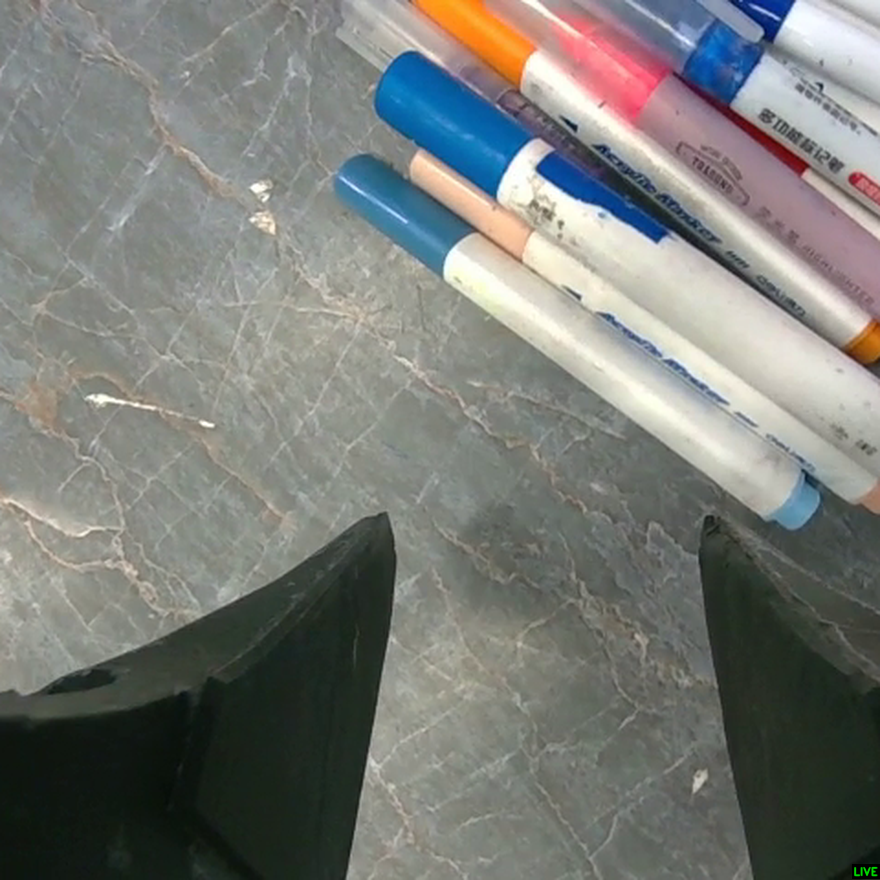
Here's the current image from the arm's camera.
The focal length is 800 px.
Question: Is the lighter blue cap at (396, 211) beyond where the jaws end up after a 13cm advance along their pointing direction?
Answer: No

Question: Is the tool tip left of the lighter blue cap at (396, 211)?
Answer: No

